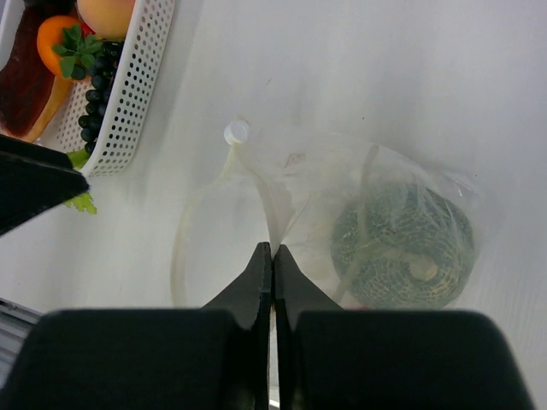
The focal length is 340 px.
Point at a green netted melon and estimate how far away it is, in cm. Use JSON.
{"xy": [416, 266], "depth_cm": 35.0}
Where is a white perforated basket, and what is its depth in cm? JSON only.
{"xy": [152, 14], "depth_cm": 42.5}
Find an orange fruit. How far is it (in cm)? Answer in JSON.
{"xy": [49, 32], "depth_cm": 45.0}
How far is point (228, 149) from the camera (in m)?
0.443
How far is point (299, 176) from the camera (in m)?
0.408
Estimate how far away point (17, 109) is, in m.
0.478
